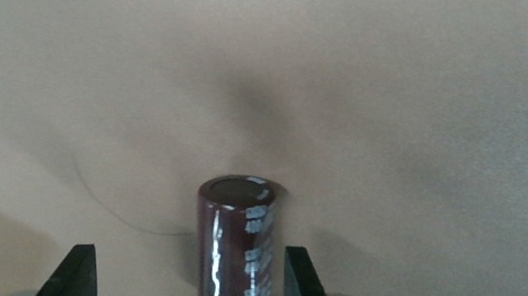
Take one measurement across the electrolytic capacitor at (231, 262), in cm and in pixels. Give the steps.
Real size ≈ 2.6 cm
Edge pixels: (200, 262), (270, 262)
Size in pixels = 270 - 200 = 70 px
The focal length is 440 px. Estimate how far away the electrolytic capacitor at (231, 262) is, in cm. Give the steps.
Depth = focal length * real size / size in pixels = 440 * 2.6 / 70 = 16.3 cm
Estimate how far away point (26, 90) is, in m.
0.195
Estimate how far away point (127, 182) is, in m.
0.194
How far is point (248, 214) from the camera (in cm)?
15.5
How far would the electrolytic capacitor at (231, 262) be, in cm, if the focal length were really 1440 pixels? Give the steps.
Depth = focal length * real size / size in pixels = 1440 * 2.6 / 70 = 53.5 cm
